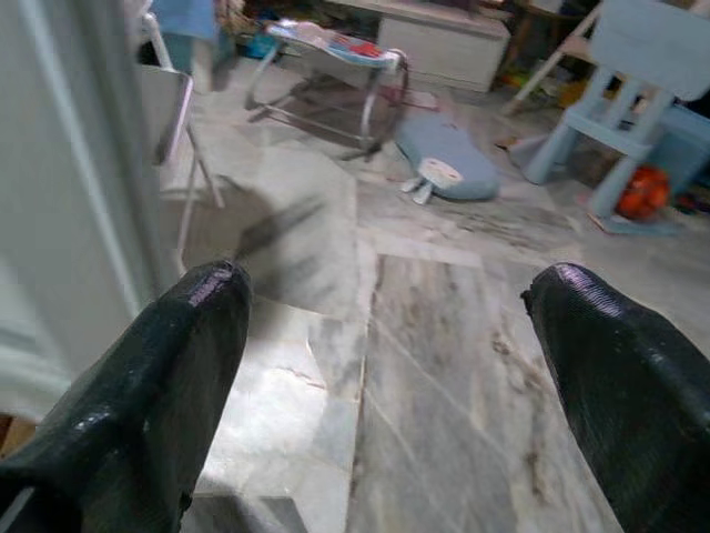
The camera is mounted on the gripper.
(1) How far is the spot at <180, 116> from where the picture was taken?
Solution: 32.8 inches
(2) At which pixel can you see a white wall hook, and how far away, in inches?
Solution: I don't see a white wall hook.
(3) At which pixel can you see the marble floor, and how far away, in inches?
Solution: <443, 365>, 40.6 inches
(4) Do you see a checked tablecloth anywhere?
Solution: no
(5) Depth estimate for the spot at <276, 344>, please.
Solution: 39.0 inches
